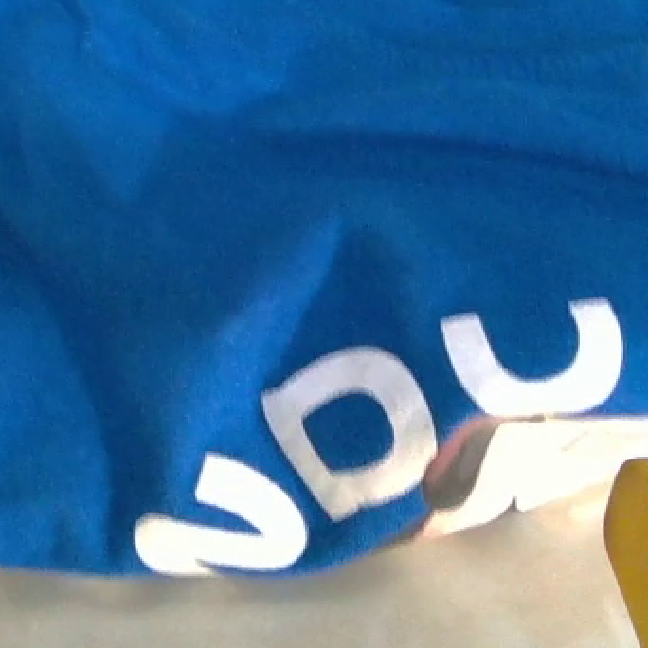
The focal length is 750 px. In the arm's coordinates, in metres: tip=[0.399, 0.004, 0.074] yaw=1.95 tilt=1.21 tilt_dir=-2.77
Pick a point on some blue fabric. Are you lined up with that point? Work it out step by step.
Blue fabric: at (218, 131)
Spot straight below the gripper: (223, 628)
Gap right in the image ≈ -0.004 m
Gap up in the image ≈ 0.081 m
Image right, in the arm's axes = (cos(yaw), sin(yaw)) = (cos(1.95), sin(1.95)) = (-0.370, 0.929)
Image up, in the arm's axes = (-sin(yaw), cos(yaw)) = (-0.929, -0.370)
Move = gap right * image right + gap up * image up = -0.004 * (-0.370, 0.929) + 0.081 * (-0.929, -0.370) = (-0.074, -0.034) m
Target = tip + move = (0.399, 0.004) + (-0.074, -0.034) = (0.325, -0.030) m
Distance to move = sqrt((-0.074)^2 + (-0.034)^2) = 0.081 m
Lined up (within 0.02 m)? 0.081 >= 0.02, so no
